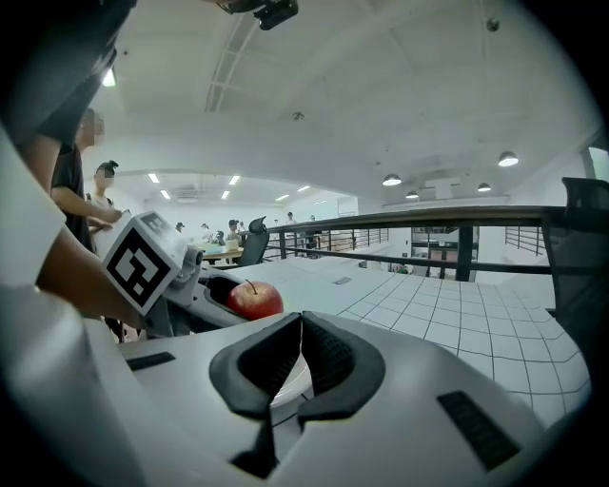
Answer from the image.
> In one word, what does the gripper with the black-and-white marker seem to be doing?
Grasping
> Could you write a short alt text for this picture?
A fisheye view from a gripper in a bright, busy room, with a second gripper holding a piece of fruit.
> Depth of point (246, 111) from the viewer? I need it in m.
2.20m
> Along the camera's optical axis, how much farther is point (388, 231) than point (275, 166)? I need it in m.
3.61m
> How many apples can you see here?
Just one
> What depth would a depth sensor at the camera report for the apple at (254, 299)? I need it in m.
0.16m
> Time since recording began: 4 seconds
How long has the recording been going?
4 seconds
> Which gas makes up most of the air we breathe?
Nitrogen
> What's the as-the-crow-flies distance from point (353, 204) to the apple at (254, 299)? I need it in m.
5.48m
